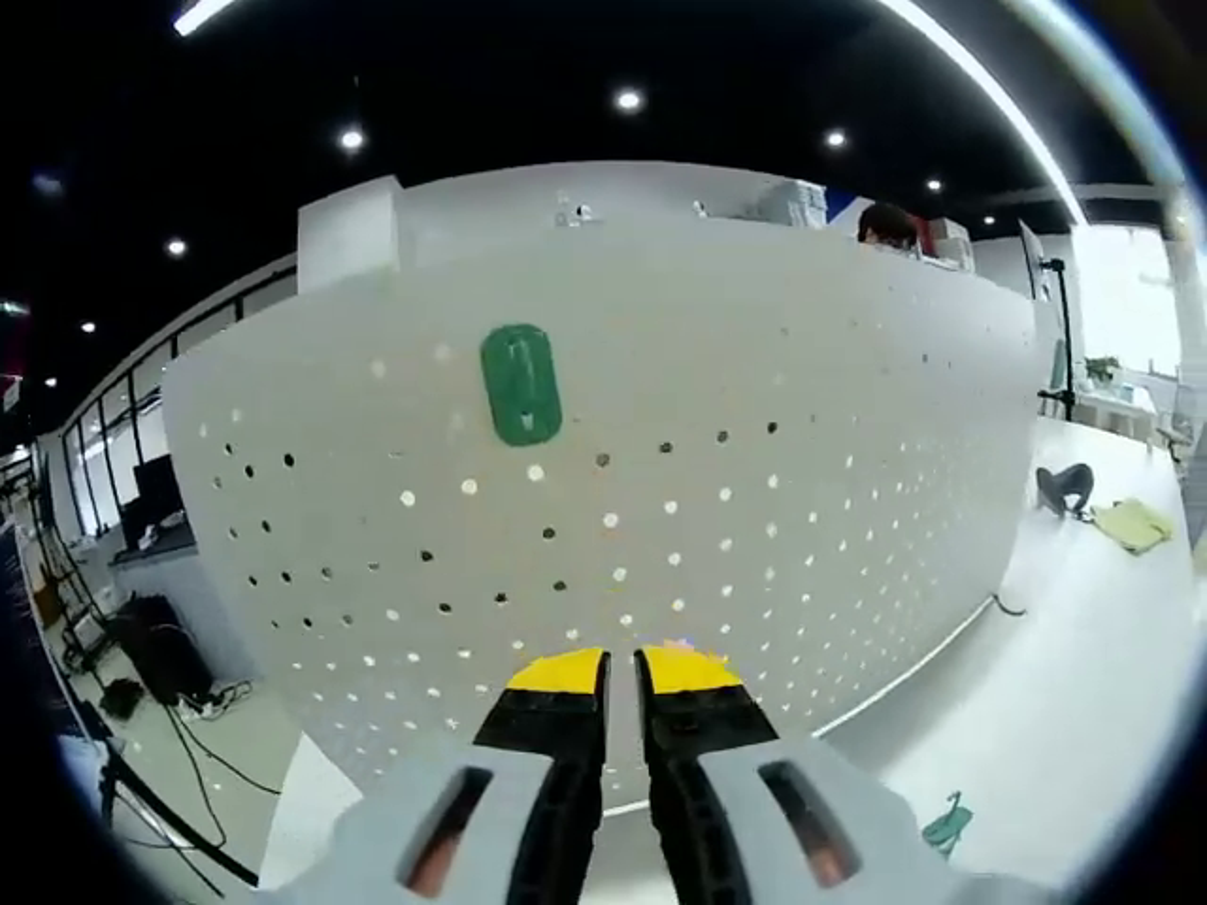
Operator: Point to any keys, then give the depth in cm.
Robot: Not in this picture.
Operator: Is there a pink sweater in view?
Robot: No.
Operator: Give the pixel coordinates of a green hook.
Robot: column 519, row 383
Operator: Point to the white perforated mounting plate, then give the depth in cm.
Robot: column 793, row 474, 18 centimetres
